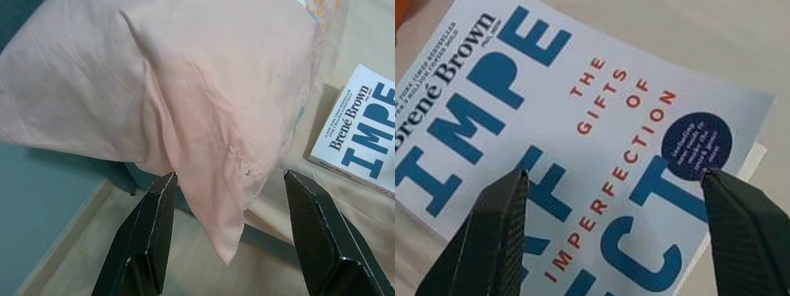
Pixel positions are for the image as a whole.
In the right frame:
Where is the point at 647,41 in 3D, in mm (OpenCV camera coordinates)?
(36, -70, 321)

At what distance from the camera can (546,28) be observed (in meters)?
0.278

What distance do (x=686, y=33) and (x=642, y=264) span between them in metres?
0.164

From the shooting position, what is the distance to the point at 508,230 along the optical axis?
0.086 metres

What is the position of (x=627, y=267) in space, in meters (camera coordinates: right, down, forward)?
(0.016, 0.055, 0.231)

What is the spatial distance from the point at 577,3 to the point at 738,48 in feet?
0.372

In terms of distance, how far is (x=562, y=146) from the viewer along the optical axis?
0.255 metres

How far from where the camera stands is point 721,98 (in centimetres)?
23.7

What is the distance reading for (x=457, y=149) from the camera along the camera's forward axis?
26.6cm

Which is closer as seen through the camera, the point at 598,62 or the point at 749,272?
the point at 749,272

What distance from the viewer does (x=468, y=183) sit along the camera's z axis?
0.851 feet

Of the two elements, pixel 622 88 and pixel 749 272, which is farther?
pixel 622 88

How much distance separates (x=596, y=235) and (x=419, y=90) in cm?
13.5

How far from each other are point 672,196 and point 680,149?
23 mm

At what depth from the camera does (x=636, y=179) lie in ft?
0.794

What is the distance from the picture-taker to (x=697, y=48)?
317 millimetres

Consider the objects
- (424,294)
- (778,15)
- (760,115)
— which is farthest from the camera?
(778,15)
